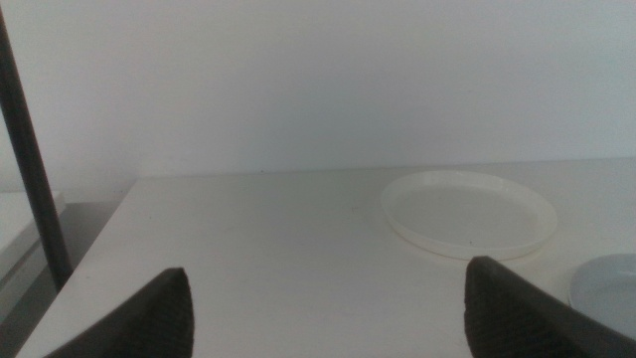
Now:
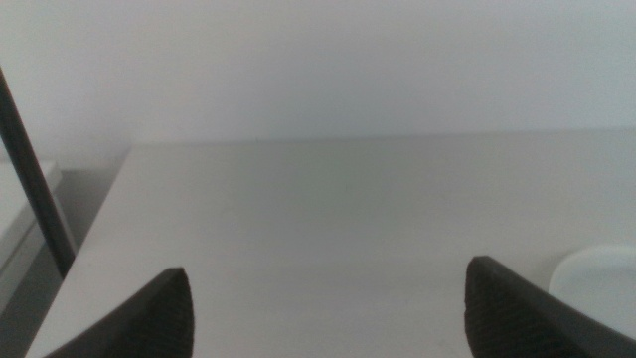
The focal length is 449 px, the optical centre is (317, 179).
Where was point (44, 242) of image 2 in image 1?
[45, 262]
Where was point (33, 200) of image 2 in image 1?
[36, 209]
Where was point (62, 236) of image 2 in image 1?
[62, 247]
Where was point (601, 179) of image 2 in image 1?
[607, 200]
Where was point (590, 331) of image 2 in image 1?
on the gripper
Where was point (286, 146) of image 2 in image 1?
[290, 176]
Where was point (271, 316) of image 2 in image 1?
[274, 322]
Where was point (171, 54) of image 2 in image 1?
[180, 84]
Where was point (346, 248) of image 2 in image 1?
[351, 261]
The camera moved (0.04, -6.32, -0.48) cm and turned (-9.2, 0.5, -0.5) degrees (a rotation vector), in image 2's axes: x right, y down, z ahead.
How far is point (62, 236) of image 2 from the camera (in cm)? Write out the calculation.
Same point in image 1: (62, 247)
Lens distortion: small
With the camera's turn undone = (62, 247) rotated by (9.2, -0.5, 0.5) degrees = (59, 172)
Shift in y = 172 - 236 = -64 px
Pixels from centre = 172 - 179 = -7 px
Depth = (focal length * move down - pixels from centre * move ahead) / shift = (449 * (-6.32) - (-7) * (-0.48)) / (-64) = (-2837.68 - 3.36) / (-64) = -2841.04 / (-64) = 44.4 cm
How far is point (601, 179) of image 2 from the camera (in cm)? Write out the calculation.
Same point in image 1: (607, 200)
Lens distortion: small
With the camera's turn undone = (607, 200) rotated by (9.2, -0.5, 0.5) degrees = (603, 130)
Shift in y = 130 - 179 = -49 px
Pixels from centre = 130 - 179 = -49 px
Depth = (focal length * move down - pixels from centre * move ahead) / shift = (449 * (-6.32) - (-49) * (-0.48)) / (-49) = (-2837.68 - 23.52) / (-49) = -2861.2 / (-49) = 58.4 cm
